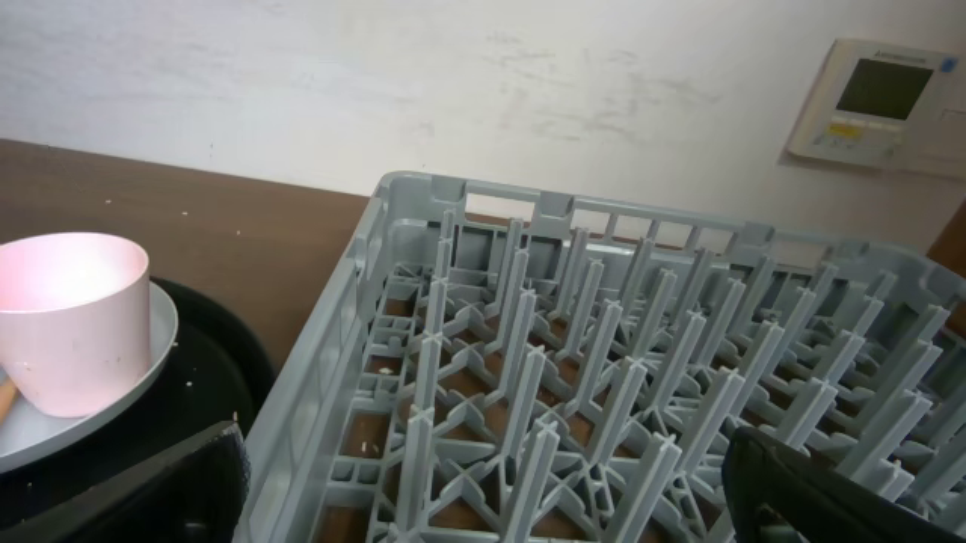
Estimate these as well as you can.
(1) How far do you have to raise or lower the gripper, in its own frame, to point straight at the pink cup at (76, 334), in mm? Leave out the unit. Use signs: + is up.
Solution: -57
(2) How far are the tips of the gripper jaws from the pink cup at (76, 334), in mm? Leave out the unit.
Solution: 246
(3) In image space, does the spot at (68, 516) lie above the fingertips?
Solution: no
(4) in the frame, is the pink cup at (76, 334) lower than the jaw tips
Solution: no
